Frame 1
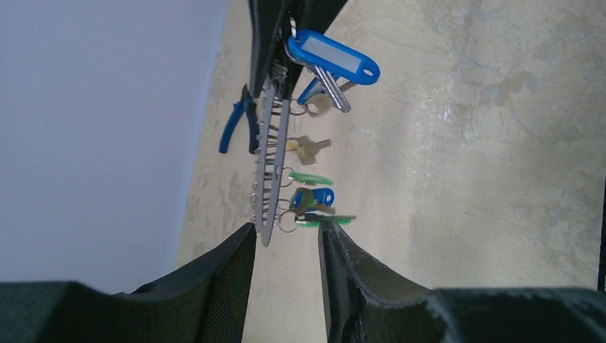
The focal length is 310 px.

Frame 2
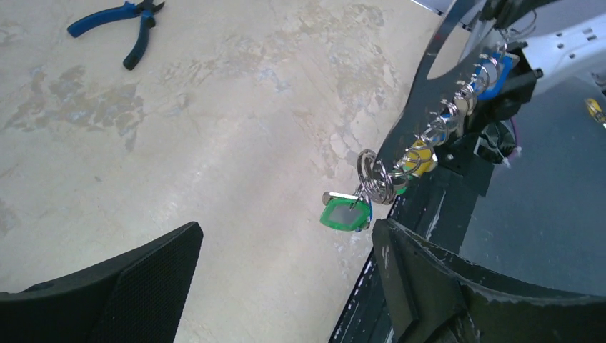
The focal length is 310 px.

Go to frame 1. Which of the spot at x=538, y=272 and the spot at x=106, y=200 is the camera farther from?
the spot at x=106, y=200
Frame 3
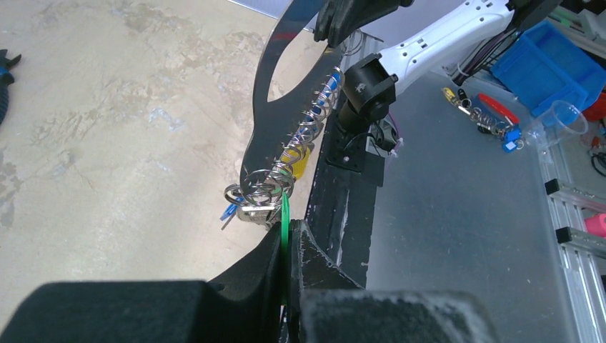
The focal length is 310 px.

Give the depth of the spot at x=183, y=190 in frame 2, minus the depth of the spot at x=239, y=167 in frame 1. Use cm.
-17.2 centimetres
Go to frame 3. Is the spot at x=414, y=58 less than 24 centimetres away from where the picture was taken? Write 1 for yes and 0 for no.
0
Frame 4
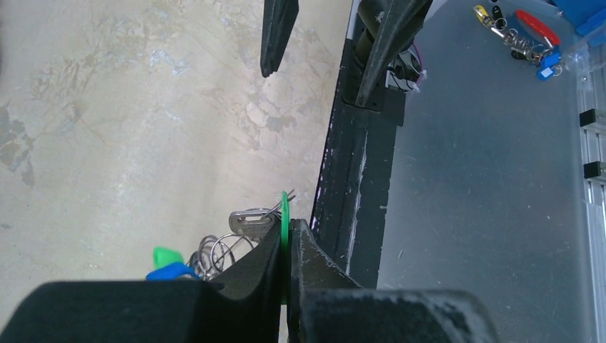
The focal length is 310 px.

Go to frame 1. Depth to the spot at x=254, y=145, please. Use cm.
55.4 centimetres
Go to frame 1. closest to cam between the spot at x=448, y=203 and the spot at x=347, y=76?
the spot at x=347, y=76
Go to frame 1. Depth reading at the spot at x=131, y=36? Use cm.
65.6 centimetres
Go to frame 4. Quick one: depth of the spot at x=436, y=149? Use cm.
53.0 centimetres
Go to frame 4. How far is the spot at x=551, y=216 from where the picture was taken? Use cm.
54.9 centimetres
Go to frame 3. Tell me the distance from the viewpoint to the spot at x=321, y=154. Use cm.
56.0 centimetres
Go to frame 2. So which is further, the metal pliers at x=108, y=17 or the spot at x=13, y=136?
the metal pliers at x=108, y=17
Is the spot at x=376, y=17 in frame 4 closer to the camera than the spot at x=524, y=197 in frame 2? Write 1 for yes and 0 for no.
1
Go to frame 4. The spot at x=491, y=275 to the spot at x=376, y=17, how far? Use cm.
43.7 centimetres
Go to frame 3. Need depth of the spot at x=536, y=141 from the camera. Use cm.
73.3 centimetres
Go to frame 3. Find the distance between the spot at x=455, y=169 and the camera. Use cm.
62.8 centimetres
